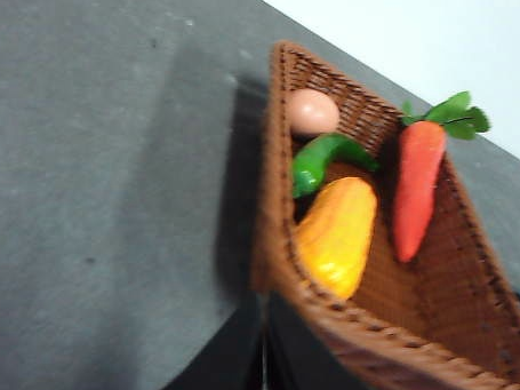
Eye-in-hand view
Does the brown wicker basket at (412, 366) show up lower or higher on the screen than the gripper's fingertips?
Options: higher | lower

lower

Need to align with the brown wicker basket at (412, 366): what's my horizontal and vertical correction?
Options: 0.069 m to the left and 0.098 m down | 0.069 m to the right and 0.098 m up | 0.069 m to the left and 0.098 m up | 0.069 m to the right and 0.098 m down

0.069 m to the right and 0.098 m down

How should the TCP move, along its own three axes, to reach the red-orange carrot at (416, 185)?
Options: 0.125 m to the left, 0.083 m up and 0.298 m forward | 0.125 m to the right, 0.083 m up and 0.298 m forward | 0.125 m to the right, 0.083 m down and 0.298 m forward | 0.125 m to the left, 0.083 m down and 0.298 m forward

0.125 m to the right, 0.083 m down and 0.298 m forward

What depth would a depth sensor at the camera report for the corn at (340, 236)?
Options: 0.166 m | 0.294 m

0.294 m

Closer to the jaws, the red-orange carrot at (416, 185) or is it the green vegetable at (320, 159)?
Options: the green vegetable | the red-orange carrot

the green vegetable

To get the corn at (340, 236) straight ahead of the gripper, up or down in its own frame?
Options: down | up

down

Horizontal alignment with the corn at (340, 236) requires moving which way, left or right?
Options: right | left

right

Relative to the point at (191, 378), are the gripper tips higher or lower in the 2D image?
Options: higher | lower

higher

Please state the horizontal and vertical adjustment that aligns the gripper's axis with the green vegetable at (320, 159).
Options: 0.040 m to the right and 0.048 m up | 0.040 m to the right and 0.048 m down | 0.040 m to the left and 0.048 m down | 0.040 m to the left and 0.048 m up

0.040 m to the right and 0.048 m down

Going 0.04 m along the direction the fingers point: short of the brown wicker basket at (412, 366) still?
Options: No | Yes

Yes

